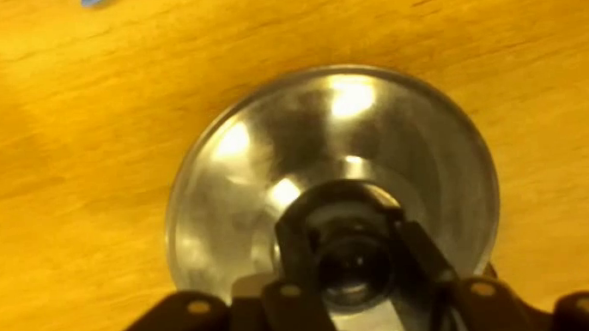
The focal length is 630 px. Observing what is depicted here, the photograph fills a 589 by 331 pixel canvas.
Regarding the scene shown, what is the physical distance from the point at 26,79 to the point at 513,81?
0.24 meters

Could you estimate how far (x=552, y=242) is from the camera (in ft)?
1.24

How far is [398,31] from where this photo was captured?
1.013 feet

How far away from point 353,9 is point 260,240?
158mm

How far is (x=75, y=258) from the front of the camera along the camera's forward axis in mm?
338

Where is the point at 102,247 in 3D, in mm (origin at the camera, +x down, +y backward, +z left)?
(45, -337, 106)

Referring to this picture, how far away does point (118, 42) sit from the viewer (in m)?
0.29

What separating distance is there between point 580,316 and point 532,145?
9.42 inches

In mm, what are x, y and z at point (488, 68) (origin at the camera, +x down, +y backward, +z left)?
(-48, -325, -95)

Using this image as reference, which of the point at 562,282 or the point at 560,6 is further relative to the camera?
the point at 562,282

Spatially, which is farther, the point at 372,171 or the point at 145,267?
the point at 145,267

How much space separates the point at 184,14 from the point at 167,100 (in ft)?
0.14

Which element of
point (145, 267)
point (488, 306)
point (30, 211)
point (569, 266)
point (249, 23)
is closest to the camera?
point (488, 306)

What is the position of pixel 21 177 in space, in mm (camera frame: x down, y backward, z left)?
(6, -312, 140)

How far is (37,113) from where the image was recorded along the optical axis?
0.981 ft

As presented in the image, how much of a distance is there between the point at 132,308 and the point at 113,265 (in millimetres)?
32

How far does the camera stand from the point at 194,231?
178mm

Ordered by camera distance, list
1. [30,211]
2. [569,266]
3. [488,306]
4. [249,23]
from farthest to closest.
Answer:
[569,266] > [30,211] > [249,23] > [488,306]

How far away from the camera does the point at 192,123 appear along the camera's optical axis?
31.3 cm

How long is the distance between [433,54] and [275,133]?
0.547ft

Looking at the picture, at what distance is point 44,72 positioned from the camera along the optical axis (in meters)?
0.29

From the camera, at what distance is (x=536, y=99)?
33.6cm

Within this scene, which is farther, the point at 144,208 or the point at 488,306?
the point at 144,208
